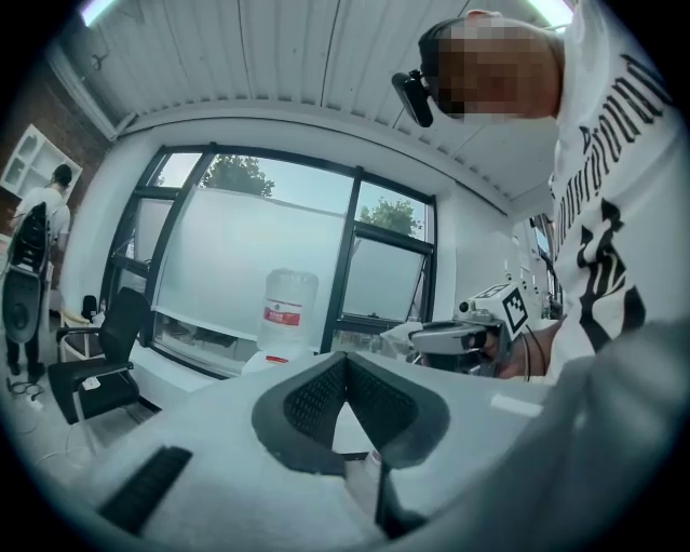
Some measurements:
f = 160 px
Please report the distance between the lens and the spot at pixel (252,134). (Unit: feet) Round it.
=> 4 feet
The spot at pixel (258,145): more than 3 feet from the lens or not?
=> yes
Depth reading at the spot at pixel (332,311) in feet? Round it.
=> 4 feet
The spot at pixel (477,366) from the spot at pixel (252,134), distance in feet? Round it.
=> 7 feet
Ranking the spot at pixel (410,224) and the spot at pixel (477,366) by distance from the camera, which comes out farther?
=> the spot at pixel (410,224)
Measure how far the spot at pixel (246,236) and the spot at pixel (330,150) are from each other. (Unit: feet) Round it.
=> 4 feet
Tell me how far it is between the spot at pixel (332,311) and the spot at pixel (410,224). (Unit: feet) Round it.
=> 4 feet
Is the gap between the camera and the spot at pixel (330,150) smaller than 7.4 feet?
=> yes
